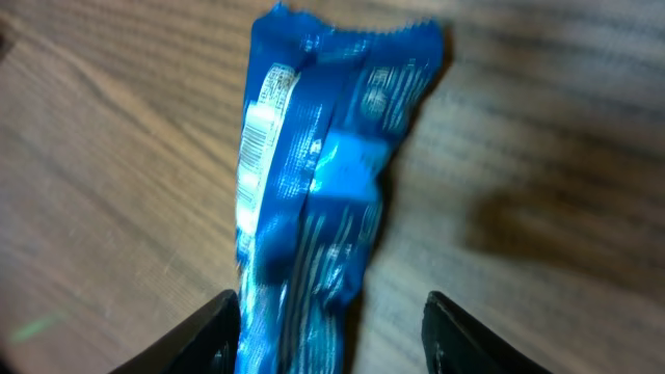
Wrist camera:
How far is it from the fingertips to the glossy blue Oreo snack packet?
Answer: approx. 0.062 m
